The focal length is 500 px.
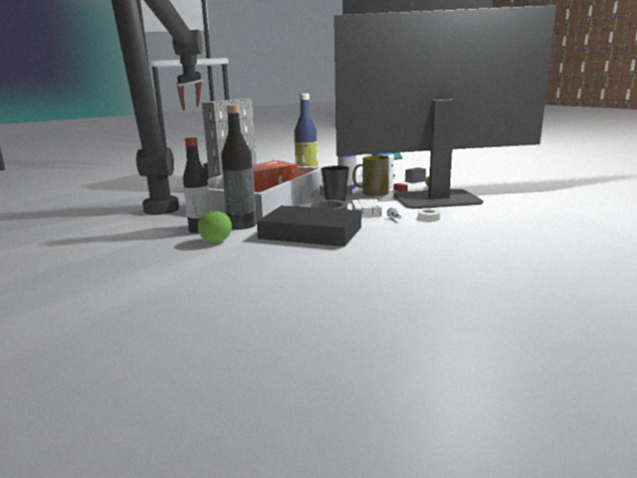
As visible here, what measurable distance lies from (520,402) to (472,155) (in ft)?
5.576

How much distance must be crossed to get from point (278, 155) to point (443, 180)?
1.082 metres

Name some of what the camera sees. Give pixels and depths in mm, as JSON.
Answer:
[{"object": "block", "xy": [415, 175], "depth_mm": 1670}, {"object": "bottle", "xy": [238, 174], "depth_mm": 1197}, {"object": "monitor", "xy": [441, 87], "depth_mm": 1362}]

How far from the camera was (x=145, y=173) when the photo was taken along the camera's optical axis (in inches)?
54.30

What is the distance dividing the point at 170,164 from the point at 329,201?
467mm

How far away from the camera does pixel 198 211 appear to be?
47.48 inches

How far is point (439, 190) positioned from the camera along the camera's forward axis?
1.426m

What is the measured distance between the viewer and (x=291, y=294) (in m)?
0.874

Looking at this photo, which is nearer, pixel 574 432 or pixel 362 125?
pixel 574 432

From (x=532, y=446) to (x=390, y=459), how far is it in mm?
146

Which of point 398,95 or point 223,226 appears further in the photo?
point 398,95

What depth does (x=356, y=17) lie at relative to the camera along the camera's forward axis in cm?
127.8

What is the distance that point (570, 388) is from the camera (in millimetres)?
609

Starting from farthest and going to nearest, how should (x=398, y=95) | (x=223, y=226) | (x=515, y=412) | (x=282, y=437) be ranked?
(x=398, y=95), (x=223, y=226), (x=515, y=412), (x=282, y=437)

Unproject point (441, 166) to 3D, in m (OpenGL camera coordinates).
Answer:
(0.338, 0.200, -1.404)

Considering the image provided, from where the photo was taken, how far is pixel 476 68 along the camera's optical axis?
4.455 feet

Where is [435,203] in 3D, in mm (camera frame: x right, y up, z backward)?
(318, 97, -1388)

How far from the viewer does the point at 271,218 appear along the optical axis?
116.9cm
